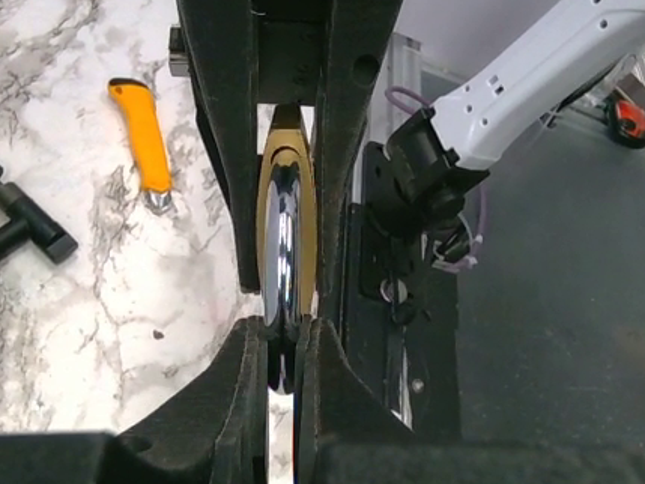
Guess how far point (194, 337) is from the lens.
A: 35.7 centimeters B: 50.2 centimeters C: 70.5 centimeters
Answer:
B: 50.2 centimeters
Let me know whether point (611, 155) is farther from the camera than 67 centimeters.
A: No B: Yes
Answer:
B: Yes
What depth would a depth sensor at the camera report for point (569, 142)?
A: 145.1 centimeters B: 85.6 centimeters C: 416.4 centimeters D: 245.8 centimeters
Answer:
B: 85.6 centimeters
